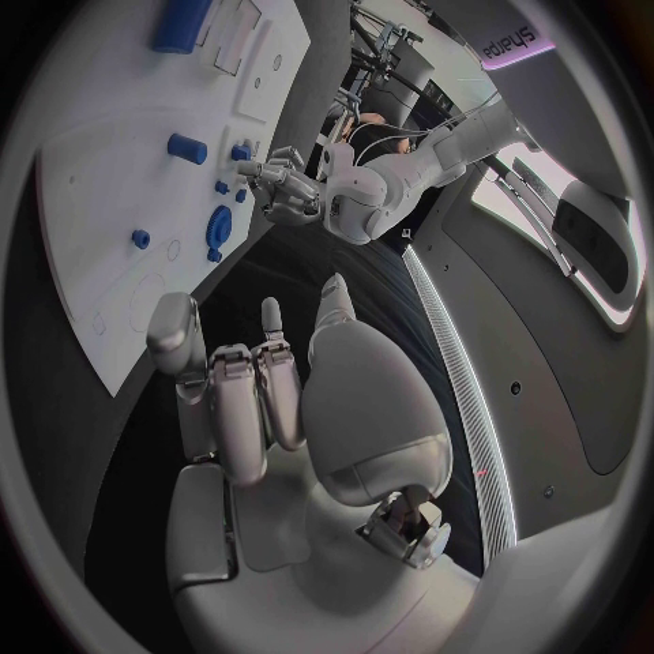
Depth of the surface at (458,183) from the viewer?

The surface at (458,183) lies at roughly 76.7 inches from the camera.

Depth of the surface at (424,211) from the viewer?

The surface at (424,211) lies at roughly 104.1 inches from the camera.

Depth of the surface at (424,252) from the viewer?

The surface at (424,252) lies at roughly 95.1 inches from the camera.

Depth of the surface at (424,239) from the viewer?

The surface at (424,239) lies at roughly 99.7 inches from the camera.

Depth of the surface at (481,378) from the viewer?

The surface at (481,378) lies at roughly 41.1 inches from the camera.

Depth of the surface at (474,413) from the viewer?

The surface at (474,413) lies at roughly 36.8 inches from the camera.

